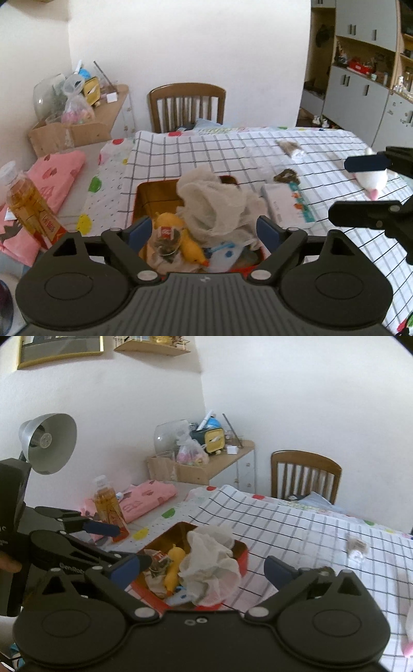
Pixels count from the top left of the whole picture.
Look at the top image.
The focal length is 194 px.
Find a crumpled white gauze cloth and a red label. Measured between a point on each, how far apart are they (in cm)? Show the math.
Crumpled white gauze cloth: at (216, 204), depth: about 28.1 cm
Red label: at (166, 231), depth: about 24.9 cm
Gap in the image plane: about 7.7 cm
Depth gap = 28.1 - 24.9 = 3.2 cm
Total distance = sqrt(gap in the image plane^2 + depth gap^2) = sqrt(7.7^2 + 3.2^2) = 8.3 cm
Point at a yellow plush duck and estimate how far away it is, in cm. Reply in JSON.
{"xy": [184, 239], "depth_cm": 26.7}
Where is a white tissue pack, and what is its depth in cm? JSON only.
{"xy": [286, 204], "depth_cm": 34.6}
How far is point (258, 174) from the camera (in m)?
0.450
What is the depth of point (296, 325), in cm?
3.3
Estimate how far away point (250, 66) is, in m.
1.113
